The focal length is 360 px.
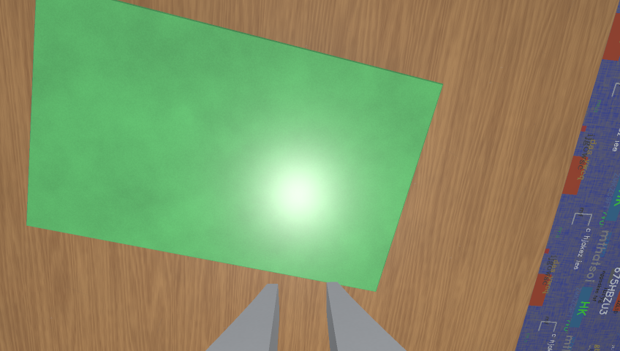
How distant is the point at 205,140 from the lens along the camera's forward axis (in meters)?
0.226

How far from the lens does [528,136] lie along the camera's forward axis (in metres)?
0.329

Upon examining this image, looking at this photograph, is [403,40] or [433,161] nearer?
[403,40]

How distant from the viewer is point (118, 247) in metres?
0.341

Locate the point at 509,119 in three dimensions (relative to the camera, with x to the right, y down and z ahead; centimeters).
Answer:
(17.8, -5.0, 32.4)

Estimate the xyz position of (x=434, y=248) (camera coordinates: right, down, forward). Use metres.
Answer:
(0.122, 0.071, 0.355)

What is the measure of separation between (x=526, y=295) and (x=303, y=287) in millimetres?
229

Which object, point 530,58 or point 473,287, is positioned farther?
point 473,287

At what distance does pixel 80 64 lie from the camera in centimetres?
21.2

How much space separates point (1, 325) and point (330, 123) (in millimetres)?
386

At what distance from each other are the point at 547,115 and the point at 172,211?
1.064 feet

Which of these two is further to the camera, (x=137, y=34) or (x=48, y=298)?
(x=48, y=298)

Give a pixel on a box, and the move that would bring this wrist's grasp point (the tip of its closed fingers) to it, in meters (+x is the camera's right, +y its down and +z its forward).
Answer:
(218, 142), offset (-0.054, -0.063, 0.100)

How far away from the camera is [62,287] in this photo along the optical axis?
0.349 metres

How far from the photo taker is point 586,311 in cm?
119.4

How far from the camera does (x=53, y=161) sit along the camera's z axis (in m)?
0.226

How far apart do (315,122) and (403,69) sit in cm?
12.6

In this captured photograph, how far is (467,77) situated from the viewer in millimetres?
313
